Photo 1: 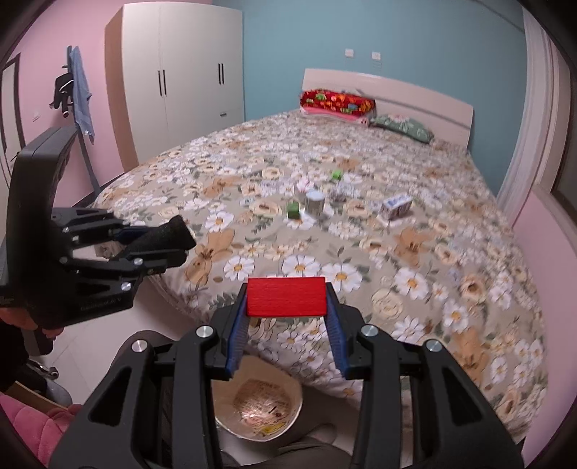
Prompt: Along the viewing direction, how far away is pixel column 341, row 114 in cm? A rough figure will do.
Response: 161 centimetres.

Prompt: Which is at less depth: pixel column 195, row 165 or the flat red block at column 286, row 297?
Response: The flat red block at column 286, row 297.

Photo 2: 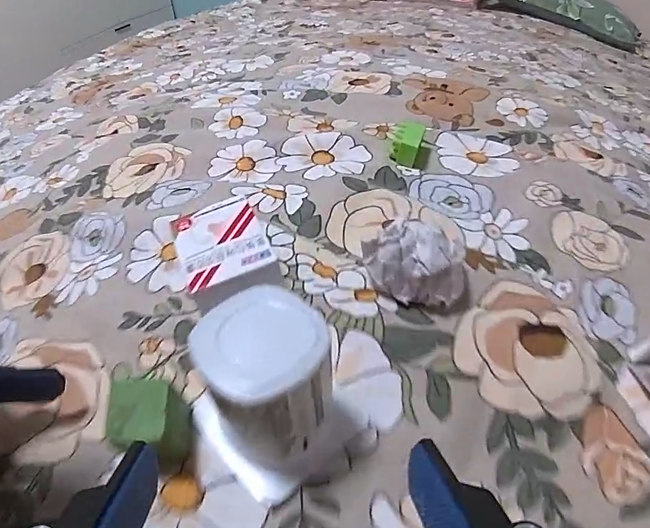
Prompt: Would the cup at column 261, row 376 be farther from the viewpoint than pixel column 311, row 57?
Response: No.

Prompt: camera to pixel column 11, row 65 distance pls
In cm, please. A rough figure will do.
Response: 141 centimetres.

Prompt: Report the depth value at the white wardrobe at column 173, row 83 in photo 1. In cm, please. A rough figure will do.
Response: 158 centimetres.

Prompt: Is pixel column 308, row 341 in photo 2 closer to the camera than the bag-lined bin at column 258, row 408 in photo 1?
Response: Yes.

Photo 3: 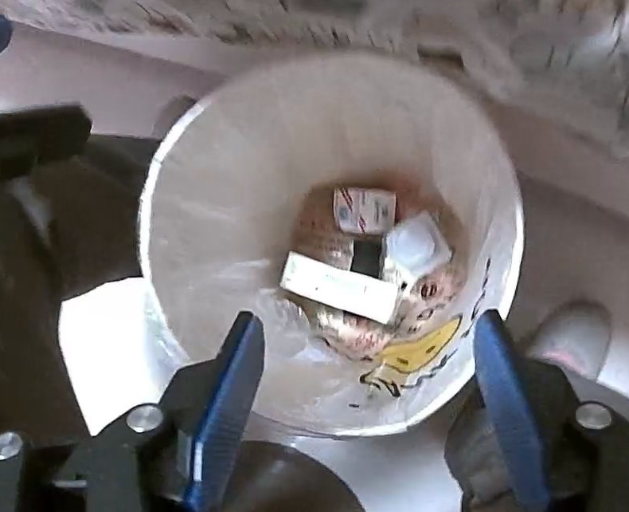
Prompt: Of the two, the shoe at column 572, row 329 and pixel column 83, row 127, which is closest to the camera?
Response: Pixel column 83, row 127.

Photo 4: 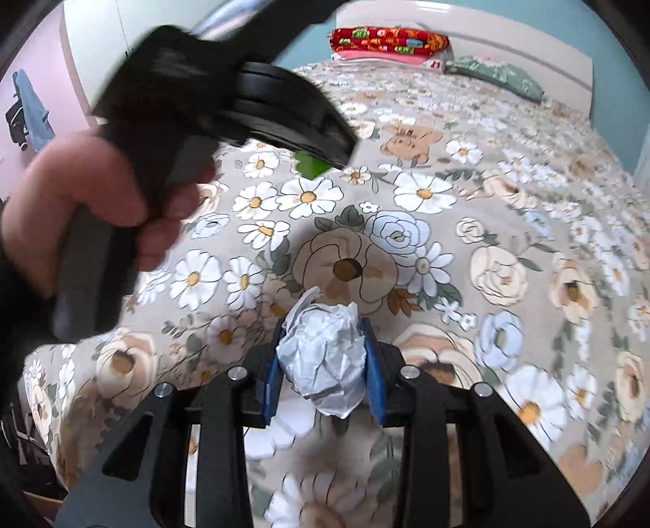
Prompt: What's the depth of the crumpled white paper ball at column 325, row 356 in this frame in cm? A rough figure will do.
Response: 9 centimetres.

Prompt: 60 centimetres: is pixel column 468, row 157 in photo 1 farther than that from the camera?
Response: Yes.

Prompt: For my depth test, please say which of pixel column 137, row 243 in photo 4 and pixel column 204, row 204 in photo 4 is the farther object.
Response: Pixel column 204, row 204 in photo 4.

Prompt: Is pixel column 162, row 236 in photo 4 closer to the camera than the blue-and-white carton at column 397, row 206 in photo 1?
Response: Yes.

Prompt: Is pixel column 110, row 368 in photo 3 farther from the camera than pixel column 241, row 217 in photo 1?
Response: Yes.

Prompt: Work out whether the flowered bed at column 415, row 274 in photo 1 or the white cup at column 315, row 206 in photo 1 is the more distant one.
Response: The white cup.

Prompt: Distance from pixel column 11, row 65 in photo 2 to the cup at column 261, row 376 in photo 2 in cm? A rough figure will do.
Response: 207 centimetres.

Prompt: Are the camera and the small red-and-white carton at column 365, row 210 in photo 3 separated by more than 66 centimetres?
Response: No.

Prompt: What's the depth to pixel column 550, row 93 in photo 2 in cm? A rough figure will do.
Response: 53 centimetres.

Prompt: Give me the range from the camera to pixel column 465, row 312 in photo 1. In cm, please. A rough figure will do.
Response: 34 centimetres.

